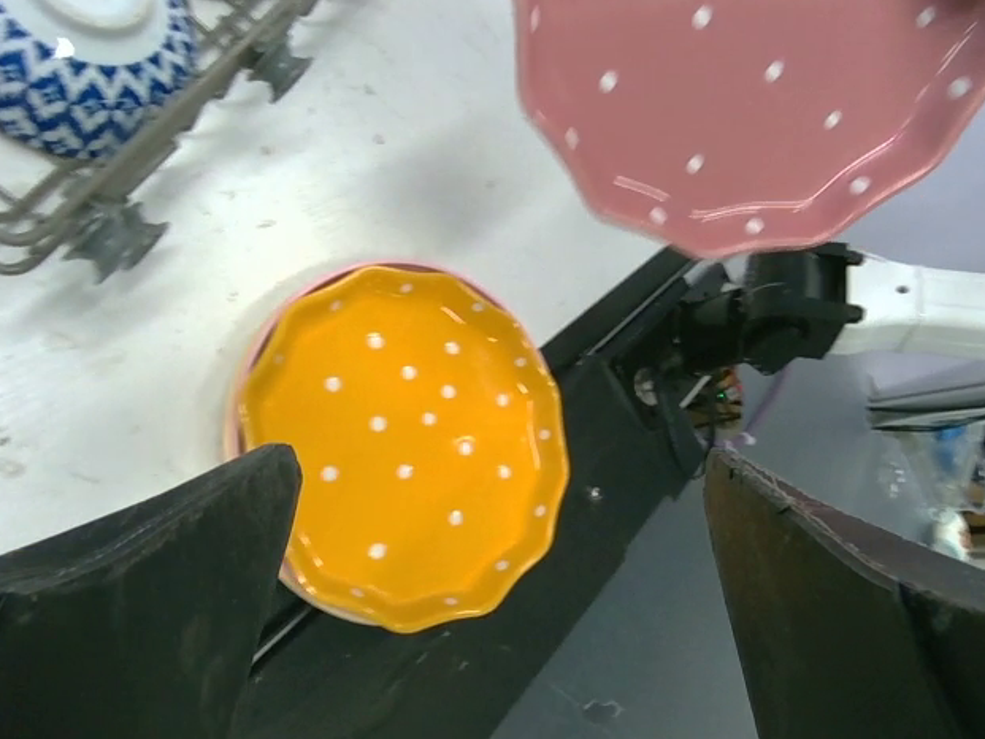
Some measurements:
With respect to the fingertips, the blue-white patterned bowl located at column 62, row 62 shows up on the left side of the frame.
Since the orange plate located at column 398, row 381 won't move, the blue-white patterned bowl located at column 62, row 62 must go to the right in the image to meet it.
Considering only the image's vertical axis, the way the orange plate located at column 398, row 381 lies from the blue-white patterned bowl located at column 62, row 62 is down.
